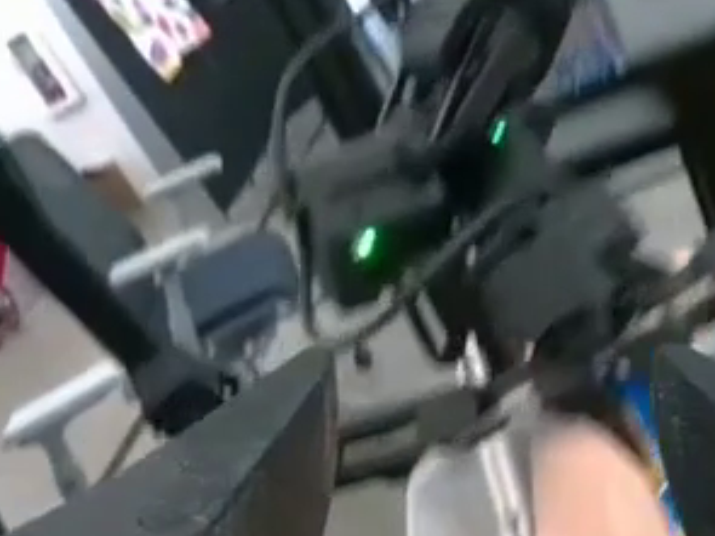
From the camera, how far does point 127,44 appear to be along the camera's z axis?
167.40 inches

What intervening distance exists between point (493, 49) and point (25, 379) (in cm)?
392.5

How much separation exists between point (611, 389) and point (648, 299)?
4.4cm

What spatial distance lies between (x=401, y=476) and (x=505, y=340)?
0.373m

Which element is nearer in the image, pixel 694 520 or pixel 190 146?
pixel 694 520

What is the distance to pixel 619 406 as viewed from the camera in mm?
349

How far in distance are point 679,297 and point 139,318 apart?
44.6cm

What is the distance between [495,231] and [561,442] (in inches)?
12.15

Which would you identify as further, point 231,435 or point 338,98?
point 338,98

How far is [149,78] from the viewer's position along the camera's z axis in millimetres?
4300

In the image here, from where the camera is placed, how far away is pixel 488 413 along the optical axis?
382 millimetres

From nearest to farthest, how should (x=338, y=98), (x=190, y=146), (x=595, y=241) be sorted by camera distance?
(x=595, y=241), (x=338, y=98), (x=190, y=146)

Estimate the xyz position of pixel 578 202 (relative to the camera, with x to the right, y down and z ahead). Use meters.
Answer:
(0.102, -0.030, 0.354)

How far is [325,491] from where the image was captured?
0.097m

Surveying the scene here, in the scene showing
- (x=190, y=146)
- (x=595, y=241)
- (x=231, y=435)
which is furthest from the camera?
(x=190, y=146)

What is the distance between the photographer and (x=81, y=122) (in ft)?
15.715

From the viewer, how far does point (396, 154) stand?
1.203 ft

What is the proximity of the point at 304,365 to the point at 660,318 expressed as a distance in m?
0.294

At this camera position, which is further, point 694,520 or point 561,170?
point 561,170

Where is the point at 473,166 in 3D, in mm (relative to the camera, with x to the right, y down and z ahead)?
(57, -49, 372)

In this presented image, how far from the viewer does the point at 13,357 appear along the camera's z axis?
4215mm

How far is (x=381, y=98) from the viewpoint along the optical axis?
0.514 meters

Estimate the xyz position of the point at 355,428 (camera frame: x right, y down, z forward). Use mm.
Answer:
(0, 145, 726)
